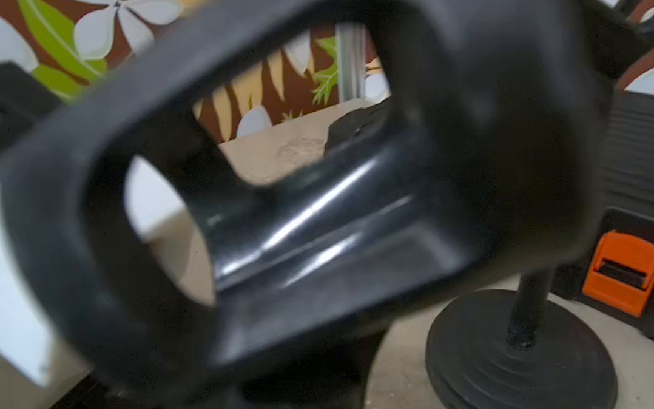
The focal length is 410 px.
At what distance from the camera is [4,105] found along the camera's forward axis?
0.240 ft

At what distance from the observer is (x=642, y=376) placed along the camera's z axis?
0.238 metres

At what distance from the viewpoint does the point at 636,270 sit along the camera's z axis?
0.813 feet

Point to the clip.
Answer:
(485,114)

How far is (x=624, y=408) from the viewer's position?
222mm

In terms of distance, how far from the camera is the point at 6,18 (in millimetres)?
485

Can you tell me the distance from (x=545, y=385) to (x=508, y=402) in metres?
0.024

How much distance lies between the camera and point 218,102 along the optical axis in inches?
26.39

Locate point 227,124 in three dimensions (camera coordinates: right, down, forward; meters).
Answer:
(-0.161, -0.117, 0.689)

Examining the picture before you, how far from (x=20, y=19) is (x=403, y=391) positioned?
0.549m

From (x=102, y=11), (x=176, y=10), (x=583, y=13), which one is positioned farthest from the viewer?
(x=176, y=10)

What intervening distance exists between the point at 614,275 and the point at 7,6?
0.627 meters

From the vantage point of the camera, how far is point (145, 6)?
1.867ft

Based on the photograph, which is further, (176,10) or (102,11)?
(176,10)

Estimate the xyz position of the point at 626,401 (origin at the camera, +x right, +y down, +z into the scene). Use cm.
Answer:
(17.8, 10.9, 22.5)

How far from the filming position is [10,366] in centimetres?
7.9

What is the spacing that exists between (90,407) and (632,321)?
31.9 centimetres
